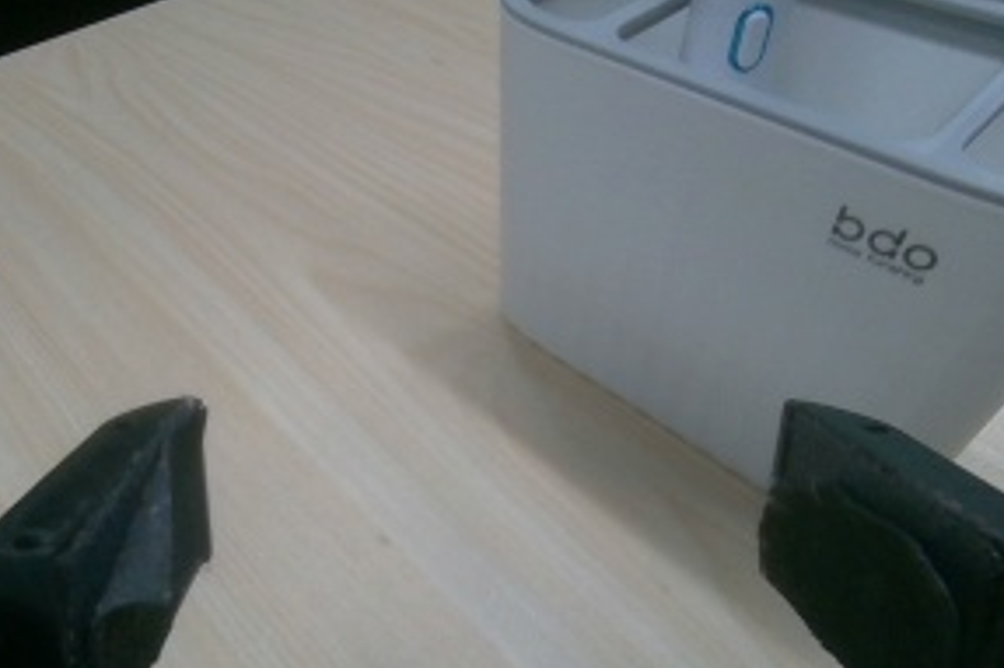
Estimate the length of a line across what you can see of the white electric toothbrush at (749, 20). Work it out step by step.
Physical size ≈ 2.2 cm
Opposite edges: (690, 9), (782, 27)
Apparent size = sqrt((782 - 690)^2 + (27 - 9)^2) = 94 px
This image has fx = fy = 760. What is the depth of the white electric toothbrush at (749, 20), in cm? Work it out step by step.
Distance = focal length * physical size / apparent size = 760 * 2.2 / 94 = 17.8 cm
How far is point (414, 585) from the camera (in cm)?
21.1
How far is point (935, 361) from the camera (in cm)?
16.0
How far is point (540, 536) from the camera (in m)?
0.219
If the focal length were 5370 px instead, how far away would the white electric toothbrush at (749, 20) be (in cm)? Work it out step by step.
Distance = focal length * physical size / apparent size = 5370 * 2.2 / 94 = 125.7 cm
